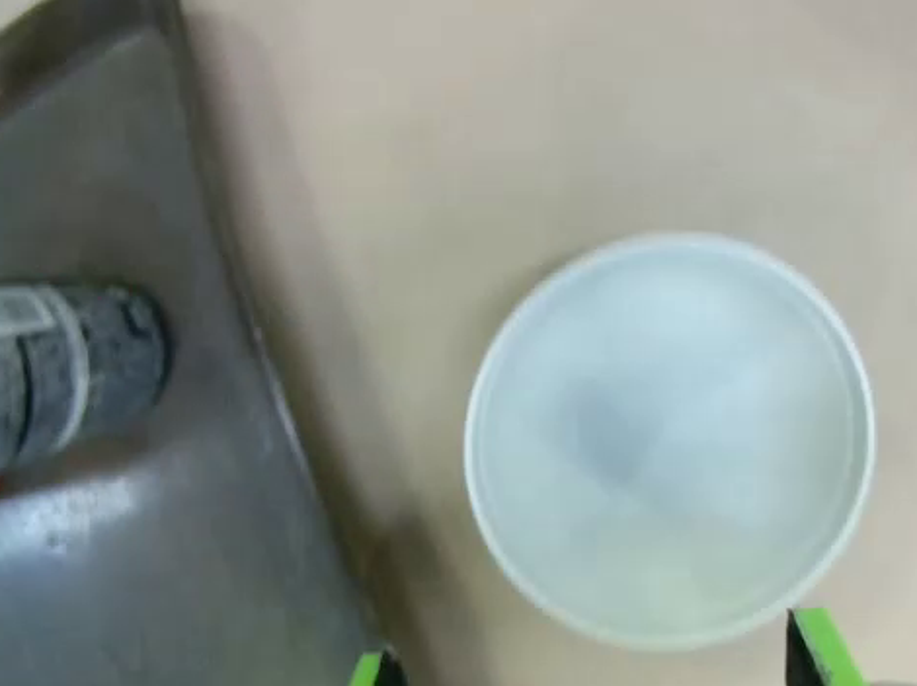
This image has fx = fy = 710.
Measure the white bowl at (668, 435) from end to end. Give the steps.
Actual size ≈ 11.2 cm
Edge pixels: (465, 442), (873, 442)
Size in pixels = 873 − 465 = 408 px
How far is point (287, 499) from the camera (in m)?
0.232
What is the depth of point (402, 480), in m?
0.235
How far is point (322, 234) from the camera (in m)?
0.224
